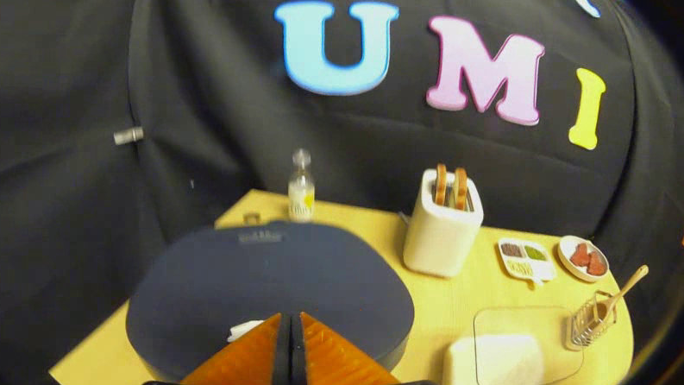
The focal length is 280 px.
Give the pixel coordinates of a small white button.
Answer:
(243, 331)

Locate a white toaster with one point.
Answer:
(442,228)

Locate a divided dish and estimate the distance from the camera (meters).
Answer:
(524, 260), 0.561 meters

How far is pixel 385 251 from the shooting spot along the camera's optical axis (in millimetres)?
615

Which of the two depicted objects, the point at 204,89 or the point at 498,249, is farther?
the point at 204,89

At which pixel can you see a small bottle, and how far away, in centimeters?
(301, 190), 64.7 centimeters

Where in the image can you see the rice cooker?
(265,283)

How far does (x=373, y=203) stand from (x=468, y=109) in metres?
0.418

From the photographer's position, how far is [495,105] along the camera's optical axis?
64.5cm

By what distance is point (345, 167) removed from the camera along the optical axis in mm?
788

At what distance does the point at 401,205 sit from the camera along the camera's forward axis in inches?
31.77

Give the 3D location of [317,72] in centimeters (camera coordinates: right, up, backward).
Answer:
(-5.4, 37.8, -69.5)

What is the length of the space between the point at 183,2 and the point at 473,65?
0.912 m

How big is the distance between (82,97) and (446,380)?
1.115 meters

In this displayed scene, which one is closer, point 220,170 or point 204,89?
point 204,89

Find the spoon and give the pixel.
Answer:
(626, 287)

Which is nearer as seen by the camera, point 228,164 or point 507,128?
point 507,128

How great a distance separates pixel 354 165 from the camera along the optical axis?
0.784 metres

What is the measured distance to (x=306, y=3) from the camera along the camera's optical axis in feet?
2.000

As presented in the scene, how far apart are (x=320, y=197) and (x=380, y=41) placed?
0.545m

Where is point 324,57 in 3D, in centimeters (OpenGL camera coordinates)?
(-3.2, 42.2, -67.7)

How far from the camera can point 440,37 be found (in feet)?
1.972

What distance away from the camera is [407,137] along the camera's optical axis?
732 mm
